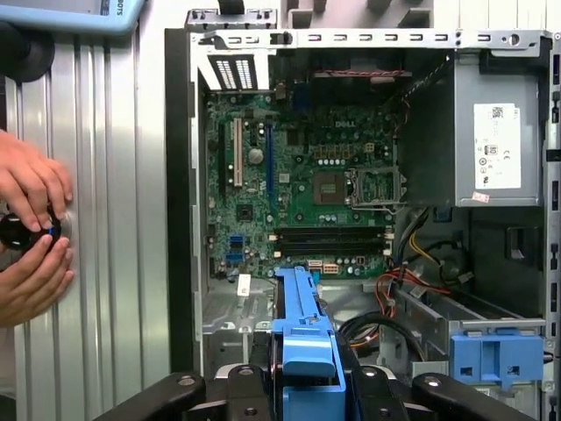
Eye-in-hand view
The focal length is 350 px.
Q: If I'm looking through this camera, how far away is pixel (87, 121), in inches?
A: ~18 in.
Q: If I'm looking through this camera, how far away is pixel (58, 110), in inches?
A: ~18 in.
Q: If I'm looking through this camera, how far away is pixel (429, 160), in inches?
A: ~14 in.
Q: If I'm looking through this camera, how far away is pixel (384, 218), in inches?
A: ~18 in.
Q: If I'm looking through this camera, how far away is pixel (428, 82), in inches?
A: ~14 in.
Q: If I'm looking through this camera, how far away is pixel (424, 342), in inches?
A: ~14 in.
